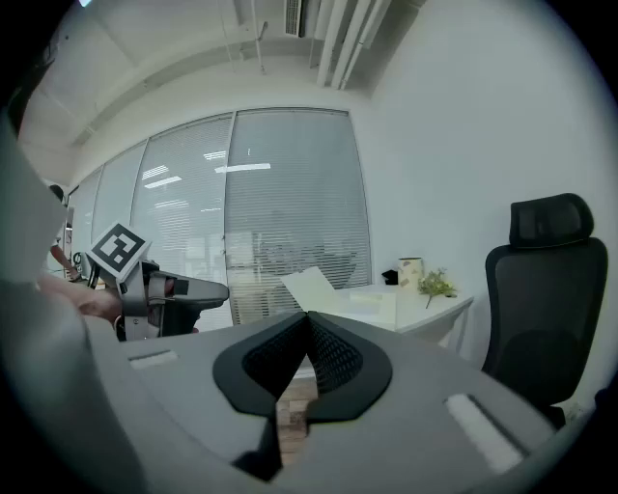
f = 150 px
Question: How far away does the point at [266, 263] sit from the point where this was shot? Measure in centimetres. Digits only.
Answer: 100.2

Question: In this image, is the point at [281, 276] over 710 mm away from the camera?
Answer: Yes

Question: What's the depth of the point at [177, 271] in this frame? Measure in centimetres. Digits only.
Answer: 88.8

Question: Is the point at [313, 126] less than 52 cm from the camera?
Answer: No

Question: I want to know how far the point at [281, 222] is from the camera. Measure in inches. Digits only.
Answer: 40.5

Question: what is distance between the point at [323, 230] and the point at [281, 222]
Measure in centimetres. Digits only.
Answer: 30.5

